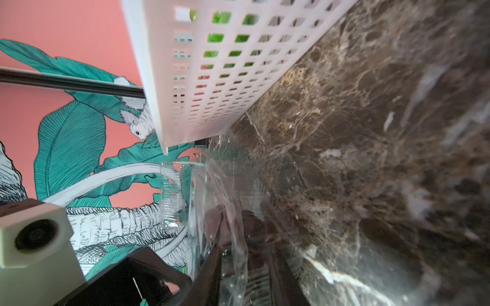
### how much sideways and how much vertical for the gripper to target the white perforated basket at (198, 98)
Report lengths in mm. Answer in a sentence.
The move is 36 millimeters to the left and 66 millimeters up.

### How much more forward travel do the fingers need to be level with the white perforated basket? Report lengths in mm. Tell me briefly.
Looks like 76 millimeters.

